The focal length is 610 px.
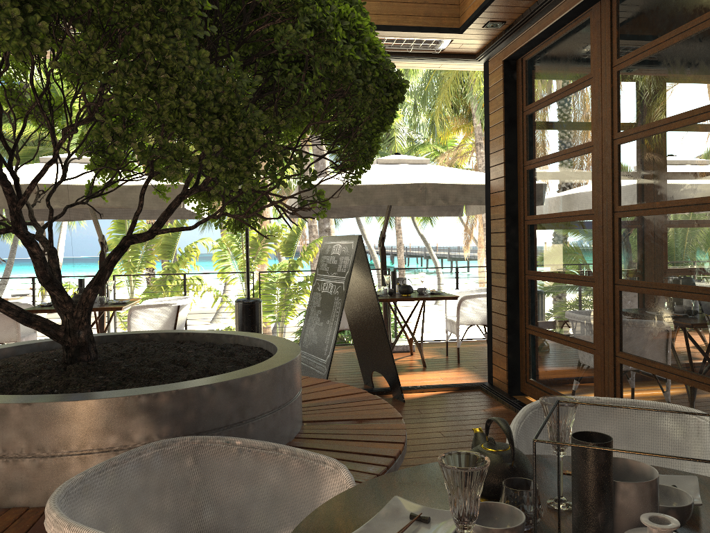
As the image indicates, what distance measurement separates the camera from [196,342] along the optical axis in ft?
11.1

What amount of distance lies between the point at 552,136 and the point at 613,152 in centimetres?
86

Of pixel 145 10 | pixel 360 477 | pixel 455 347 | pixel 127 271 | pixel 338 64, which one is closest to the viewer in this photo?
pixel 145 10

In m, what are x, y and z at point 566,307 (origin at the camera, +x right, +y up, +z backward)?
(1.54, -0.38, -4.48)

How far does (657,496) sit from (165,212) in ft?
6.92

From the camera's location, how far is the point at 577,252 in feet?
14.1

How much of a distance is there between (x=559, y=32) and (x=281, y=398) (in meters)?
3.49

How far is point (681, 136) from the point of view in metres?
3.24

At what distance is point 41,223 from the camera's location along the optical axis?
33.3 metres

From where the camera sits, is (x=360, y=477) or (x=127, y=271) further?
(x=127, y=271)

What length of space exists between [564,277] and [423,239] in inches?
1314

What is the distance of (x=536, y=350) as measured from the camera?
4985mm

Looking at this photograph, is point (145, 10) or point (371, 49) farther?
point (371, 49)

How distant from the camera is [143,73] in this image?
1.53 meters

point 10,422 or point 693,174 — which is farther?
point 693,174

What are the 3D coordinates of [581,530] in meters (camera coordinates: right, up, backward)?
(0.37, -0.44, -0.99)

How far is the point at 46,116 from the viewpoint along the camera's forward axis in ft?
6.59

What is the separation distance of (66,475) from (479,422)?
320 cm

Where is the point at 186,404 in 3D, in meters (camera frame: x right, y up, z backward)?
(-0.56, -0.50, -2.06)

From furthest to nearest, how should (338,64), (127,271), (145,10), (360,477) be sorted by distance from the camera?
(127,271) > (360,477) > (338,64) > (145,10)

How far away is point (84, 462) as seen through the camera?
6.31ft

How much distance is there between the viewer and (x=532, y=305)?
5.04 meters

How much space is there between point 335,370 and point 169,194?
97.6 inches
